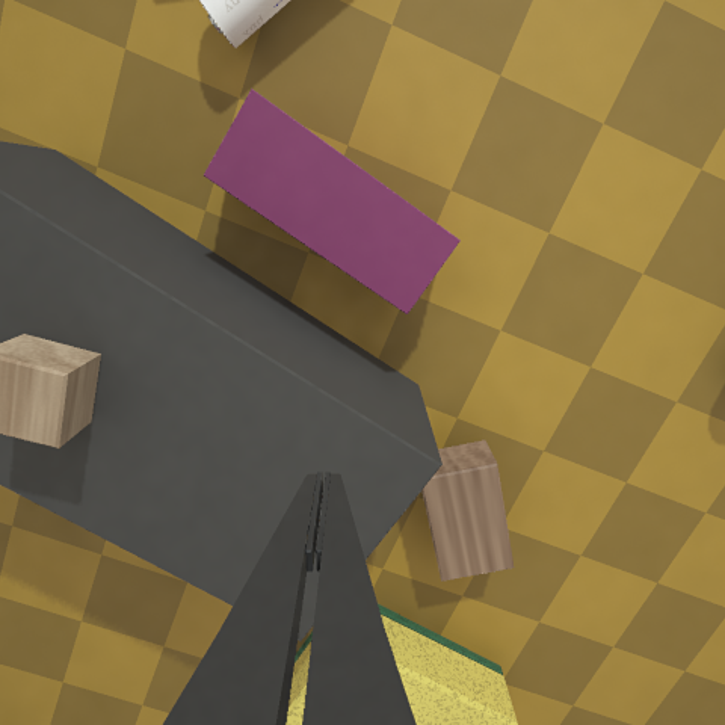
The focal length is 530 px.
Q1. Does the ray from the fingers go within 4.3 cm of the block located at (330,203)? (yes/no)
A1. no

Q2. Are my fingertips within 30 cm of the sponge located at (429,678)? (yes/no)
A2. yes

Q3. closest to fingertips? the box located at (171,370) / the surface at (630,231)
A3. Between the box located at (171,370) and the surface at (630,231), my fingertips are closest to the box located at (171,370).

Q4. The block located at (37,390) closer than 4 cm to the fingertips? (yes/no)
A4. no

